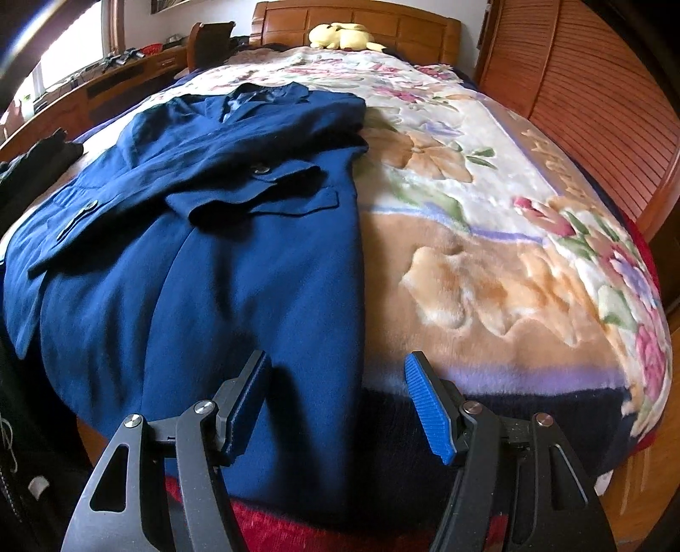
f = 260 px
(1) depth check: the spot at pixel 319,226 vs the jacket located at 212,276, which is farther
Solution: the spot at pixel 319,226
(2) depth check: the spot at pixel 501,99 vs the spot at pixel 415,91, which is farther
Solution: the spot at pixel 501,99
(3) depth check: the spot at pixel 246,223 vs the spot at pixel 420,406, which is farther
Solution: the spot at pixel 246,223
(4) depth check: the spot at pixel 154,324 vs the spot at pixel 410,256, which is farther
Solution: the spot at pixel 410,256
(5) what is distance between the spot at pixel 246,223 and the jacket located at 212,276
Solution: about 4.9 cm
